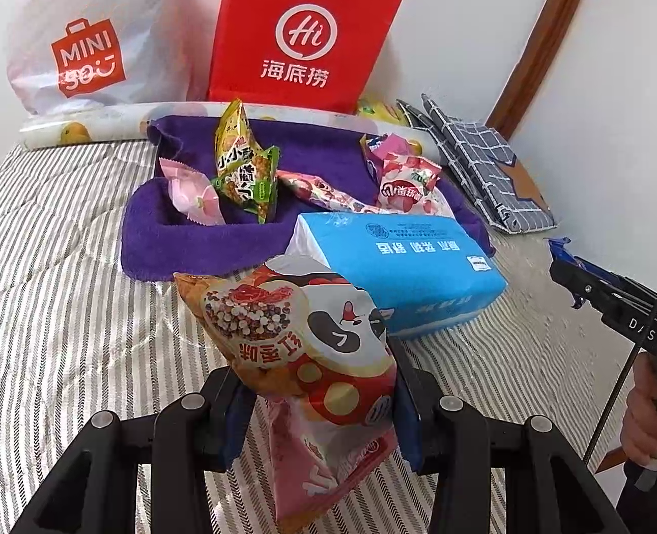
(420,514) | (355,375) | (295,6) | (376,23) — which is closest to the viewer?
(355,375)

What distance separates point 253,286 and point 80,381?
0.144 m

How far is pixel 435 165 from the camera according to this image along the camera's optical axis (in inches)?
11.58

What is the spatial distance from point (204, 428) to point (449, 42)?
724mm

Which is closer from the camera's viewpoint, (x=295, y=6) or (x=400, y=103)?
(x=295, y=6)

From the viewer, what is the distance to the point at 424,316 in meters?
0.199

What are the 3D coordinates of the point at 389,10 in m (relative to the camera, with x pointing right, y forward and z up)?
(0.087, 0.325, 0.359)

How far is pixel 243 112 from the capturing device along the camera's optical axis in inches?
11.15

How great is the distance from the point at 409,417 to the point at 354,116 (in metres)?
0.441

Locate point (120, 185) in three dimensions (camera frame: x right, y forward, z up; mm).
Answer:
(-203, 251, 79)

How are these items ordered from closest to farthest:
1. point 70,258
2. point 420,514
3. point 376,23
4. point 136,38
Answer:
point 420,514 → point 70,258 → point 136,38 → point 376,23

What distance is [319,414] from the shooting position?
0.267 feet

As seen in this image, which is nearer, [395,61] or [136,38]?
[136,38]

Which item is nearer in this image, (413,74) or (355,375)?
(355,375)

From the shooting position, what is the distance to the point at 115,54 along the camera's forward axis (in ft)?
0.768

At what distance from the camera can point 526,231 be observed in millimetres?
436

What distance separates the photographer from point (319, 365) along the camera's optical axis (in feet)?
0.266

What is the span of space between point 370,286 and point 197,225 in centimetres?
11.8

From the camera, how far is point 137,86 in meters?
0.279

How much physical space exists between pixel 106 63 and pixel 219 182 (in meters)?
0.232

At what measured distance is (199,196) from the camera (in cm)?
19.9

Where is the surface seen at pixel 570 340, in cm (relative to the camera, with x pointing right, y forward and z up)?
(30.3, 29.8, -9.2)

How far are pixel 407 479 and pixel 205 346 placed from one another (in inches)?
5.88
